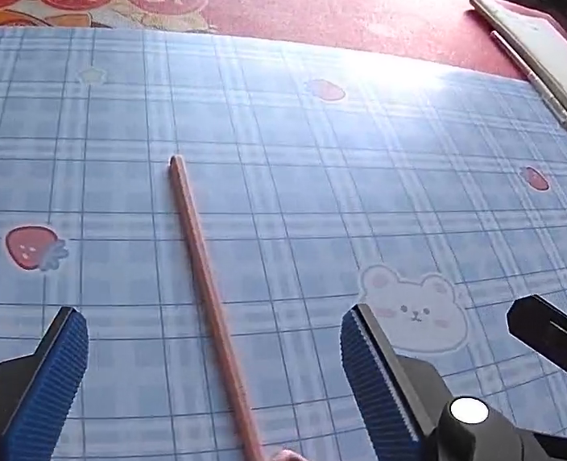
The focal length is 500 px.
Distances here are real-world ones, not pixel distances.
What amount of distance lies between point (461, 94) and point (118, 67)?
28.2cm

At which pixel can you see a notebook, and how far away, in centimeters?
(566, 72), 49.5 centimeters

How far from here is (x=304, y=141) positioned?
0.302 m

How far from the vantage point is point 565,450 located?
77 mm

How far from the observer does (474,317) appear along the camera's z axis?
26.0cm

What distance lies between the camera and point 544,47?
0.522m

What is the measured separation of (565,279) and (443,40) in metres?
0.272

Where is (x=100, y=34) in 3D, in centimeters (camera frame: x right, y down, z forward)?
(-12.6, -13.7, 31.0)

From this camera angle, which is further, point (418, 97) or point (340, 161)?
point (418, 97)

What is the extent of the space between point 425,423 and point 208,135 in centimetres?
23.0

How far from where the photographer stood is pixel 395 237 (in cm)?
27.7

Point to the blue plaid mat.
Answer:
[457,213]

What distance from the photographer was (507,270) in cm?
29.0

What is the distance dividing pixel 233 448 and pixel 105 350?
0.216 ft

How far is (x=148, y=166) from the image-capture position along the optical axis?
0.835ft

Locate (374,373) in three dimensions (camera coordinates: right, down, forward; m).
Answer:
(0.019, 0.029, 0.098)

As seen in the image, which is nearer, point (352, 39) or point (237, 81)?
point (237, 81)

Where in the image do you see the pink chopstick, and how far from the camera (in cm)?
(228,367), 20.0 cm

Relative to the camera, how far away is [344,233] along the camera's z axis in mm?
268

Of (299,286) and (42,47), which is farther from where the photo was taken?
(42,47)
